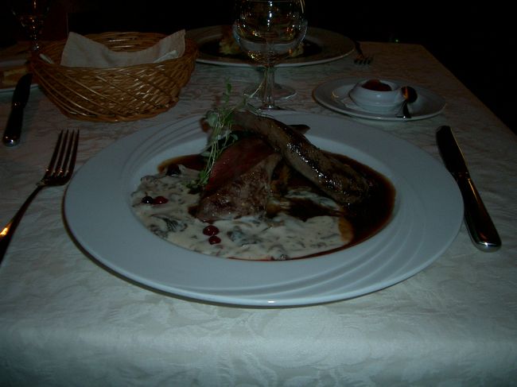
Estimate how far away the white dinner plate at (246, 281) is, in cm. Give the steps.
Edges: (63, 209), (462, 209)
Real size ≈ 32.4 cm
Apparent size = 462 - 63 = 399 px
Focal length ≈ 520 px
Distance from the camera = focal length × real size / apparent size = 520 × 32.4 / 399 = 42.2 cm
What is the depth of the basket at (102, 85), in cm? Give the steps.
Edges: (28, 68), (193, 68)
Real size ≈ 19.7 cm
Apparent size = 193 - 28 = 165 px
Distance from the camera = focal length × real size / apparent size = 520 × 19.7 / 165 = 62.1 cm
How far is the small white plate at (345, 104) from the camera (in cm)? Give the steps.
Edges: (313, 98), (446, 103)
Real size ≈ 15.9 cm
Apparent size = √((446 - 313)² + (103 - 98)²) = 133 px
Distance from the camera = focal length × real size / apparent size = 520 × 15.9 / 133 = 62.2 cm
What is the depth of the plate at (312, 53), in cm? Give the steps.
Edges: (196, 46), (354, 47)
Real size ≈ 25.2 cm
Apparent size = √((354 - 196)² + (47 - 46)²) = 158 px
Distance from the camera = focal length × real size / apparent size = 520 × 25.2 / 158 = 82.9 cm
